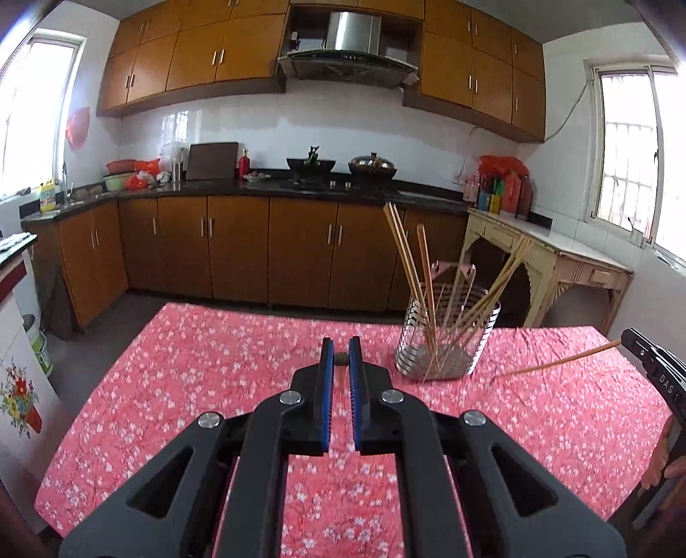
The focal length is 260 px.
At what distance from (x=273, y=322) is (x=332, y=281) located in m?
1.10

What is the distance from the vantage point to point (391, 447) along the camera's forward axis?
0.210 ft

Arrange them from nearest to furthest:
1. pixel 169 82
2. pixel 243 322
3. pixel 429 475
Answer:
1. pixel 429 475
2. pixel 243 322
3. pixel 169 82

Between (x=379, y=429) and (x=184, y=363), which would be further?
(x=184, y=363)

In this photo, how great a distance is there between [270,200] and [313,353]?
1131mm

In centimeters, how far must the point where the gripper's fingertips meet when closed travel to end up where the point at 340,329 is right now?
35.3

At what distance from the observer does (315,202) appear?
1363mm

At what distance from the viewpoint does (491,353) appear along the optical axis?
44.4 cm

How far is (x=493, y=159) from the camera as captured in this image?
1715mm

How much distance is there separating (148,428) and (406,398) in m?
0.32

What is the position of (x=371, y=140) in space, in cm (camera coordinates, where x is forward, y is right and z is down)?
(173.5, 21.1, -100.8)

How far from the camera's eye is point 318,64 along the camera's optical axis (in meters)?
1.21

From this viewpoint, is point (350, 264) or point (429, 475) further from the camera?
point (350, 264)

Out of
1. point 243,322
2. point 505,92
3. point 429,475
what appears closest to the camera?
point 429,475

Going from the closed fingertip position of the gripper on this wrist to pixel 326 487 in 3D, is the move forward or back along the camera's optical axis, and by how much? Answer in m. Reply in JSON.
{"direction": "forward", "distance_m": 0.078}

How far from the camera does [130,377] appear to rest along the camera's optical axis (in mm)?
272

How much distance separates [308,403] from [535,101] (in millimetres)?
2360

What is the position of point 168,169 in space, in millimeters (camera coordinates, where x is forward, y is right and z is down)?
(1607, -1357, -852)

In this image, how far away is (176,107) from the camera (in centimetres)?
148.0

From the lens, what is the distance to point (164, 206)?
129.2 cm

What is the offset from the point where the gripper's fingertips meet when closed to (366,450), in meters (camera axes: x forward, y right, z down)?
(-0.066, 0.007, 0.014)

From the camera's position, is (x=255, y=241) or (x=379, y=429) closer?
(x=379, y=429)

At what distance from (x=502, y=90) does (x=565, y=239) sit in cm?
113.3

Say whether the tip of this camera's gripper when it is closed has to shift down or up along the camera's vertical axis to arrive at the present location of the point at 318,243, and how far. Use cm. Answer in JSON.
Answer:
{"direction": "up", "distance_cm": 23.3}

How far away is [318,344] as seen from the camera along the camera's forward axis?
1.417ft

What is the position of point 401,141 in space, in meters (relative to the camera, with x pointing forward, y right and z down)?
(1.745, 0.437, -1.018)

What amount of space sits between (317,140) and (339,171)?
28.9 cm
